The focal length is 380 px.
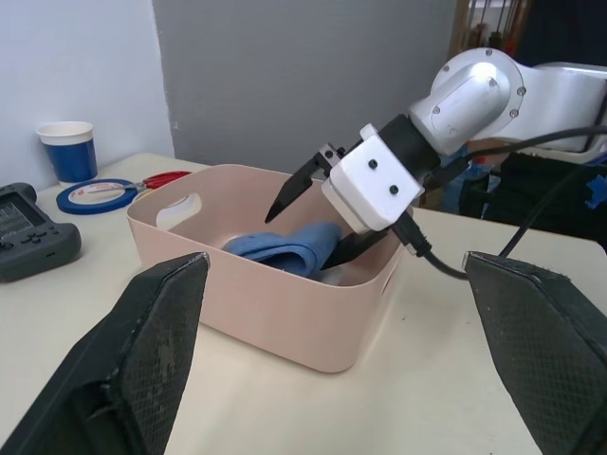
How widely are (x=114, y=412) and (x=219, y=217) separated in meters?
0.399

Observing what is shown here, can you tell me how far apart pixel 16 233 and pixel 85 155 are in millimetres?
263

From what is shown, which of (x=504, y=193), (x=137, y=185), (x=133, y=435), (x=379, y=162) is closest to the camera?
(x=133, y=435)

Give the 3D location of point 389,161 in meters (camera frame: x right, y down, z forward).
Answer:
(0.053, -0.040, 0.229)

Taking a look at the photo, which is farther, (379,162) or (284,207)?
(284,207)

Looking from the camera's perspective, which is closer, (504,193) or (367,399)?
(367,399)

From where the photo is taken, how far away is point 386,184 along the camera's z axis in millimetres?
226

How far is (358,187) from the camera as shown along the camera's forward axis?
0.223 metres

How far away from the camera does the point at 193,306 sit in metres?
0.090

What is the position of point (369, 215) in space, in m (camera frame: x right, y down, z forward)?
(0.040, -0.007, 0.228)

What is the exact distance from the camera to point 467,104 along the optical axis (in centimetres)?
22.7

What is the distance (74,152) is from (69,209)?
133mm

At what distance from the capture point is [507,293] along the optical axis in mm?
82

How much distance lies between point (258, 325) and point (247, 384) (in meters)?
0.045

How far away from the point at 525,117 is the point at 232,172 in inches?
11.39

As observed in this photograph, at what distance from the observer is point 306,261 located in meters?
0.291

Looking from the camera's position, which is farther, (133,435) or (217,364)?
(217,364)

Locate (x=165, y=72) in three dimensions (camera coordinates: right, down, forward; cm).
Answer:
(-31.5, -35.3, 84.6)

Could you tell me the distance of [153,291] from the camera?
0.233 ft

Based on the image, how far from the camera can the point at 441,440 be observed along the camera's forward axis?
251 millimetres

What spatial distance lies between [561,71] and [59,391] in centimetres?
28.1

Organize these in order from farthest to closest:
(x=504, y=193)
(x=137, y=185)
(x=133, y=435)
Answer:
(x=504, y=193)
(x=137, y=185)
(x=133, y=435)

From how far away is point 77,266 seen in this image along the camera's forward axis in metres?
0.428
